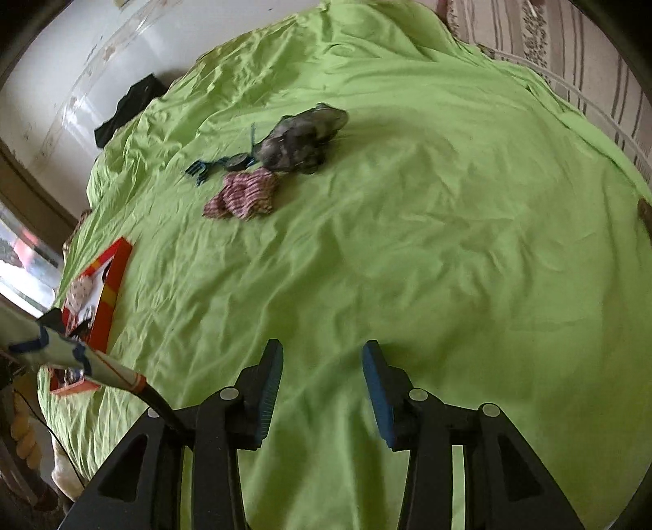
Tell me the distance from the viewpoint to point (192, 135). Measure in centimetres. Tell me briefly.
Point (192, 135) is at a depth of 45 cm.
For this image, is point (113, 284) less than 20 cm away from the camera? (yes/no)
No.
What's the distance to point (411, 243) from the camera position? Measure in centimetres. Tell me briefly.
Seen from the camera, point (411, 243) lies at a depth of 16 cm.
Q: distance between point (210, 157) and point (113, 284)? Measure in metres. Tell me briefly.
The straight-line distance between point (210, 157) and point (113, 284) is 0.28 m.
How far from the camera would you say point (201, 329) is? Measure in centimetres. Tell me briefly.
From the viewpoint of this photo, point (201, 329) is 19 cm away.
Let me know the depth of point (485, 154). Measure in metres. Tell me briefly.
Along the camera's viewing axis, point (485, 154) is 0.17 m out.
